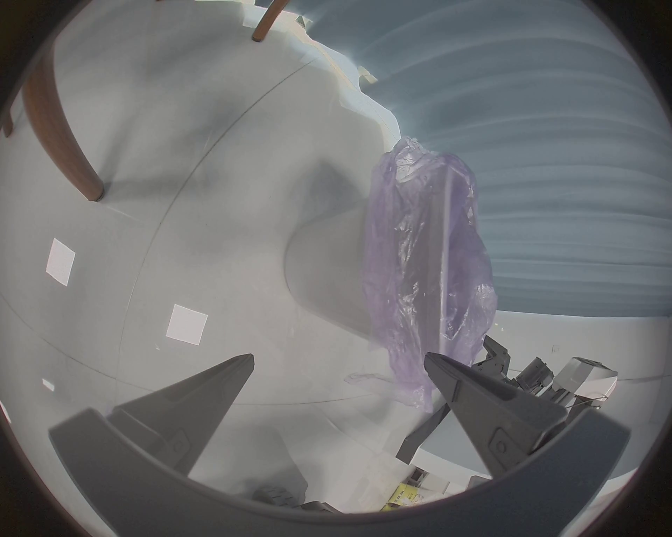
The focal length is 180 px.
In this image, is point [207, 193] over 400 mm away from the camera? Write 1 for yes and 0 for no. 0
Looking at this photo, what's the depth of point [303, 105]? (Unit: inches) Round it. 12 in
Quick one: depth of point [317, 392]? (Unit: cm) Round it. 34 cm
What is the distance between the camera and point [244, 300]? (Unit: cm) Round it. 25 cm
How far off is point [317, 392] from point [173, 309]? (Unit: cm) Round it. 31 cm
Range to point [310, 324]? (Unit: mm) 332 mm
